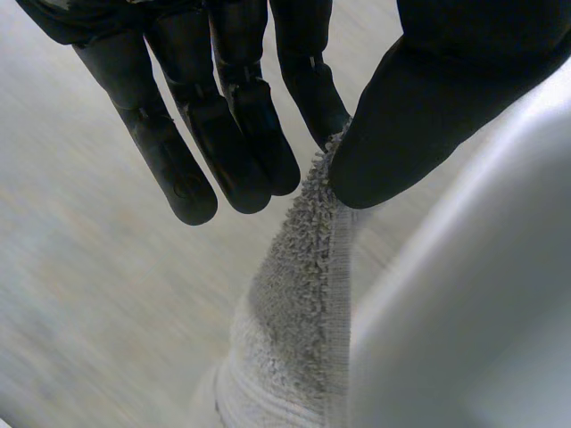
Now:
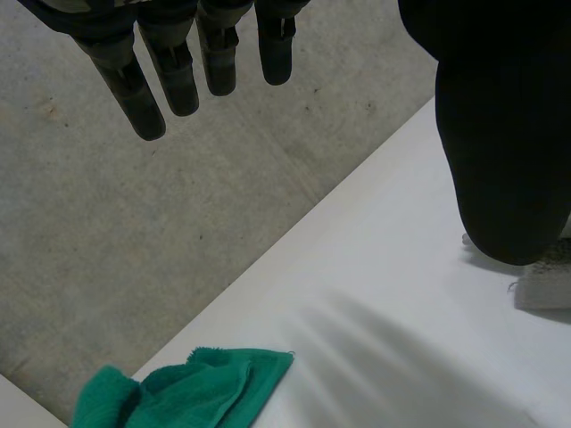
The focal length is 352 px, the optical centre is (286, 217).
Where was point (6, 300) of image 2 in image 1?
out of view
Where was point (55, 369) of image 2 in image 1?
out of view
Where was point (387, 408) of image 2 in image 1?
out of view
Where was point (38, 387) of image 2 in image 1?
out of view
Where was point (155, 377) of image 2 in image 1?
out of view
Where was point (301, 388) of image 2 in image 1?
out of view
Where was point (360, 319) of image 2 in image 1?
out of view
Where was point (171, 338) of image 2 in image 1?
out of view
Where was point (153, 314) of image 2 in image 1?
out of view
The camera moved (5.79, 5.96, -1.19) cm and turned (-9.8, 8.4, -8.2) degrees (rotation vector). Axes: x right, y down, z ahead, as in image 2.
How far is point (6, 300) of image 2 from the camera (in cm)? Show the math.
Same point in image 1: out of view, so can't triangulate
Depth by eye ≈ 53.6 cm
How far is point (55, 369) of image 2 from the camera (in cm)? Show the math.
Same point in image 1: out of view, so can't triangulate
Depth by eye ≈ 56.0 cm
